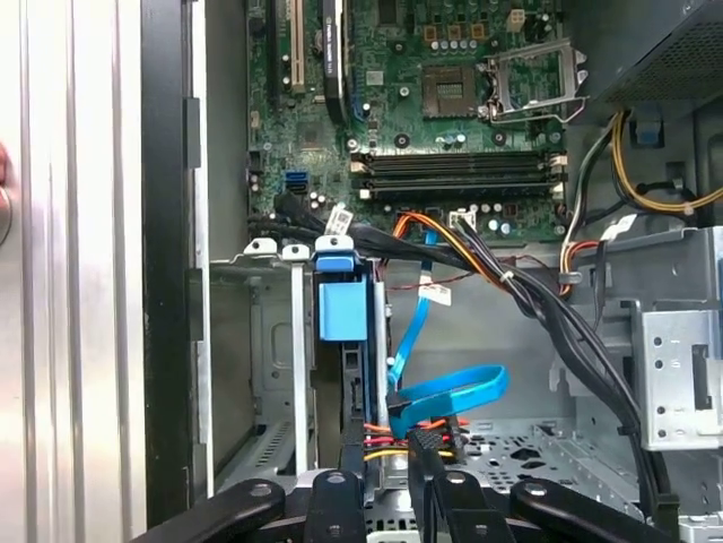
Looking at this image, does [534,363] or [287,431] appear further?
[534,363]

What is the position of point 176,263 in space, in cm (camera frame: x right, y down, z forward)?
(-7.7, -0.6, 19.0)

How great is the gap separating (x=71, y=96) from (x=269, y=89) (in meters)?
0.176

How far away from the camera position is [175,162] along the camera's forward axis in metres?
0.192

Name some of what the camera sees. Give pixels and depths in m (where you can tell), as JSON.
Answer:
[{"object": "disk", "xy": [360, 373], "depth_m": 0.208}, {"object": "motherboard", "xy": [452, 102], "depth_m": 0.347}, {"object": "blue data cable", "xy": [446, 390]}]

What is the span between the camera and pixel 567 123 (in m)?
0.351

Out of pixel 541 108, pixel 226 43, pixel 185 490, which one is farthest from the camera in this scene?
pixel 541 108

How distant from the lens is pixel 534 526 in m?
0.105

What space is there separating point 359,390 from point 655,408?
13.0cm

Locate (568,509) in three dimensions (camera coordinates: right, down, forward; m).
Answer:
(0.048, 0.053, 0.100)

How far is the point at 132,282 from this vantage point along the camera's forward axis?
37.0 centimetres

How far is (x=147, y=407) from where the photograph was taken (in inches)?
7.43

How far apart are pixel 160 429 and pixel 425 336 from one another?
222 mm

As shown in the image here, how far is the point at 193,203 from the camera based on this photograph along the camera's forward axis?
0.197 metres

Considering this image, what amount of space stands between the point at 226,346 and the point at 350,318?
12.4cm

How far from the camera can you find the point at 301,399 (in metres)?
0.207

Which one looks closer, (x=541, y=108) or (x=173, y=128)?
(x=173, y=128)

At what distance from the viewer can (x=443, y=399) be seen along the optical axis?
0.212 metres
